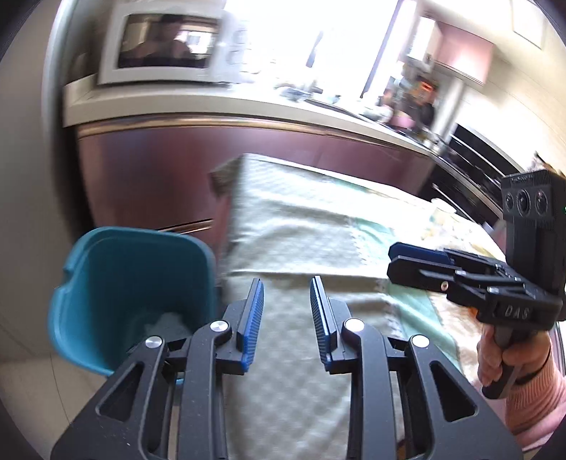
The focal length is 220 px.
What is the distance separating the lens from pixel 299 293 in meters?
0.19

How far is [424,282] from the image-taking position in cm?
11.3

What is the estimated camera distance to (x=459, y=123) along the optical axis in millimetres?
1467

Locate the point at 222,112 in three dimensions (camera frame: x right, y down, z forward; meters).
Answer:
(-0.138, -0.266, 0.437)

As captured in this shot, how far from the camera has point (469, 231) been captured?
1.697ft

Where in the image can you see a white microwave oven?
(162, 46)

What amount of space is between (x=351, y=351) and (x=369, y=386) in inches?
0.79

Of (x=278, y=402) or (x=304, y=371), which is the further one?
(x=304, y=371)

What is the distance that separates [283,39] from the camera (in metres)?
0.91

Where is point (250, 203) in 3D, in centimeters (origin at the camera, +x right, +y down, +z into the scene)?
(-4.0, -3.3, 26.9)

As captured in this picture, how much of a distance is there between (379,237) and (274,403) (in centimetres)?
26.8

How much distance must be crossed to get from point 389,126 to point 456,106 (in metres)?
0.88

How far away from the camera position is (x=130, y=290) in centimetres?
27.8

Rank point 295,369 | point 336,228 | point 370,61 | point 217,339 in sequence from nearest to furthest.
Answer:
point 217,339 < point 295,369 < point 336,228 < point 370,61

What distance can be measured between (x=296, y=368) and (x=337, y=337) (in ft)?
0.28

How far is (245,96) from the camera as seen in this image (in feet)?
1.54

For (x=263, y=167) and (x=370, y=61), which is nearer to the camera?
(x=263, y=167)

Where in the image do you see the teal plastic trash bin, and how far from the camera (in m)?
(116,276), 0.256 m

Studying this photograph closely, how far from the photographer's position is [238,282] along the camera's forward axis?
181 mm

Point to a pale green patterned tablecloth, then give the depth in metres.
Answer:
(302, 226), 0.268 metres
